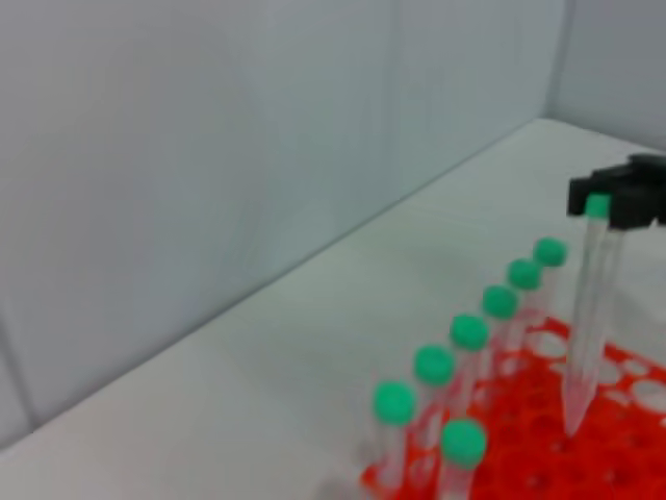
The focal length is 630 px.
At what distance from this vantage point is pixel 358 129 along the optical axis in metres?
0.568

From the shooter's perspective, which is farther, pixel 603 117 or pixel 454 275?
pixel 603 117

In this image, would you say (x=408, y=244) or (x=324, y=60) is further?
(x=408, y=244)

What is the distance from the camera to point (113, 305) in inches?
17.38

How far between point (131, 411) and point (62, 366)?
0.182 ft

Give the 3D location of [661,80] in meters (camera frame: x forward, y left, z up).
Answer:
(0.772, -0.404, 0.208)

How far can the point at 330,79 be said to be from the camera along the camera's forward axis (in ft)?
1.673

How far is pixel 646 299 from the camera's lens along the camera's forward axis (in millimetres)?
562

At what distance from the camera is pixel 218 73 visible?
423 millimetres

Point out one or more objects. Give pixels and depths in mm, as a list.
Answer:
- rack [629, 417]: 391 mm

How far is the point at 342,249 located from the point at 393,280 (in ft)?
0.210

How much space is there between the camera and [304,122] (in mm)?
509

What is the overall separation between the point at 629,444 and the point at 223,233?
0.311 metres

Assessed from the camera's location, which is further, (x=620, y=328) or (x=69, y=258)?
(x=620, y=328)

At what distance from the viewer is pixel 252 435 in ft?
1.400

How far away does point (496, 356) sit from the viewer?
1.366 feet

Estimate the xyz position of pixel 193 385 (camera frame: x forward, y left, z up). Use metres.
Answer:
(0.461, 0.096, -0.097)

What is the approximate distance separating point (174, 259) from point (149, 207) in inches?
2.06
